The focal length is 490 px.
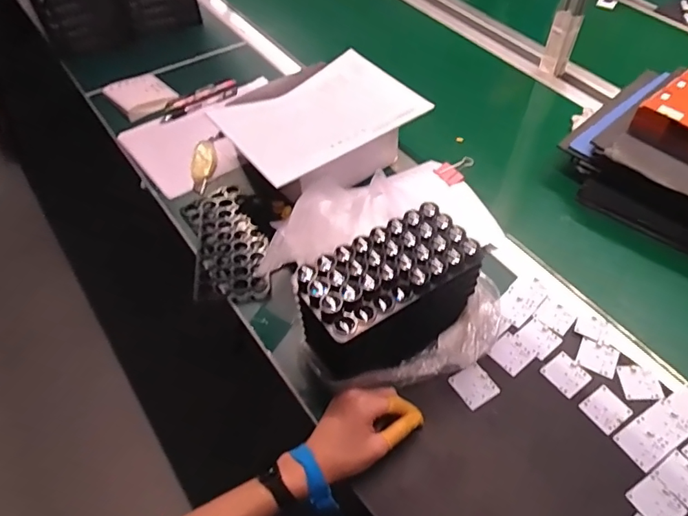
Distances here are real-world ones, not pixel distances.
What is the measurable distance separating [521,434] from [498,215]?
0.817 m

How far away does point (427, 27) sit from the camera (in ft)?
4.776

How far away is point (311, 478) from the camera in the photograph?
0.486 meters

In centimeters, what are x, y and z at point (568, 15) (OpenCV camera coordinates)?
(43.3, -46.5, 94.2)

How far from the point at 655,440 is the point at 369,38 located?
134.1cm

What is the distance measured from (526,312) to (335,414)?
0.971ft

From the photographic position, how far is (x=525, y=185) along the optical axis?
1176 mm

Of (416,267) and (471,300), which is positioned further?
(471,300)

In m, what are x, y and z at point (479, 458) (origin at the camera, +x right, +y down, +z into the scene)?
(0.151, 0.223, 0.519)

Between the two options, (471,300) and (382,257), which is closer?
(382,257)

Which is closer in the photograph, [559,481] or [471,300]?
[559,481]

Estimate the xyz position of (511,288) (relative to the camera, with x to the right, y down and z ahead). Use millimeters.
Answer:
(233, 42, 660)

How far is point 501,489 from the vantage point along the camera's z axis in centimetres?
49.7

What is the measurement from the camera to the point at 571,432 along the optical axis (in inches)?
20.77

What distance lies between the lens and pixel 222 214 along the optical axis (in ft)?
2.508

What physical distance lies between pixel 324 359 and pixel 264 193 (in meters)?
0.344

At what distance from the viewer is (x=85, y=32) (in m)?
1.004

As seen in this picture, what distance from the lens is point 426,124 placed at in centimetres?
163.6

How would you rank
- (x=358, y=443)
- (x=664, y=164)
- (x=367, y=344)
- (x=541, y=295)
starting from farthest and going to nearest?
(x=664, y=164)
(x=541, y=295)
(x=367, y=344)
(x=358, y=443)

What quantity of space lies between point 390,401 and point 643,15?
124.4 cm

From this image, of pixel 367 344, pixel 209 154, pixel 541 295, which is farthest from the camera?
pixel 209 154

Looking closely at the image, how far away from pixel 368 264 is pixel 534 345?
25.5 cm

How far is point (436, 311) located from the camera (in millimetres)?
594
